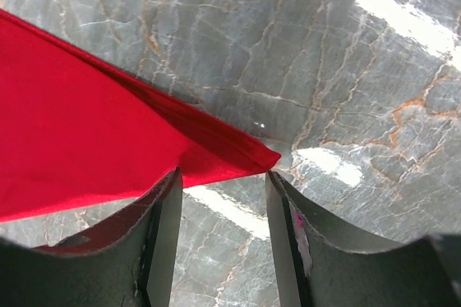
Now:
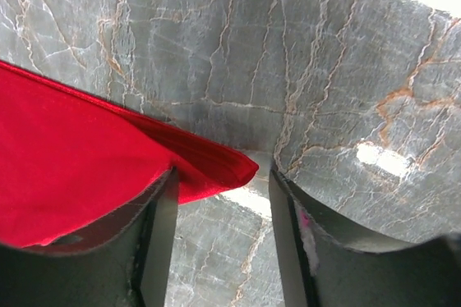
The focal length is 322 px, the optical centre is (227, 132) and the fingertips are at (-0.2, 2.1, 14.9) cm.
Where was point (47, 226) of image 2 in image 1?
[42, 199]
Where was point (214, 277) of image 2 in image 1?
[208, 258]
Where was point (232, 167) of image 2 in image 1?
[251, 153]
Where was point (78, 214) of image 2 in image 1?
[78, 190]
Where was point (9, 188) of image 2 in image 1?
[10, 154]
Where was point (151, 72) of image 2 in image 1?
[189, 55]
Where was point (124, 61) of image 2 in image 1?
[163, 40]
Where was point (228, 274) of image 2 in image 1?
[224, 256]
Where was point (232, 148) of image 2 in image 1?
[254, 136]
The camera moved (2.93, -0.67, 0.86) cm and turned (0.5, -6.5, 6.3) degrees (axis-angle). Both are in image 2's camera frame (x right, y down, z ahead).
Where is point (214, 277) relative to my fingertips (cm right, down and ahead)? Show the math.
Match in image 1: (208, 258)
Lens distortion: small
Without the rotation = (208, 258) rotated by (-0.5, 6.5, -6.3) degrees = (259, 261)
Shift in x = 259 - 214 = 45 px
Pixels from centre = 259 - 227 = 32 px
Depth = (focal length * move right - pixels from centre * move ahead) / shift = (322 * 2.93 - 32 * 0.86) / 45 = (943.46 - 27.52) / 45 = 915.94 / 45 = 20.4 cm
Right of the camera = (x - centre x) * depth / focal length = (214 - 227) * 20.4 / 322 = -0.8 cm
Down from the camera = (y - centre y) * depth / focal length = (277 - 132) * 20.4 / 322 = 9.2 cm
From the fingertips = (right, down, depth) - fingertips = (-0.8, 9.2, 20.4) - (-0.2, 2.1, 14.9) = (-0.6, 7.1, 5.5) cm
Between the fingers? no
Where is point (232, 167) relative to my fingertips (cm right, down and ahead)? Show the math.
Match in image 1: (251, 153)
Lens distortion: small
Without the rotation = (251, 153) rotated by (-0.5, 6.5, -6.3) degrees = (291, 151)
Shift in x = 291 - 232 = 59 px
Pixels from centre = 291 - 227 = 64 px
Depth = (focal length * move right - pixels from centre * move ahead) / shift = (322 * 2.93 - 64 * 0.86) / 59 = (943.46 - 55.04) / 59 = 888.42 / 59 = 15.1 cm
Right of the camera = (x - centre x) * depth / focal length = (232 - 227) * 15.1 / 322 = 0.2 cm
Down from the camera = (y - centre y) * depth / focal length = (167 - 132) * 15.1 / 322 = 1.6 cm
From the fingertips = (right, down, depth) - fingertips = (0.2, 1.6, 15.1) - (-0.2, 2.1, 14.9) = (0.4, -0.5, 0.2) cm
Between the fingers? yes
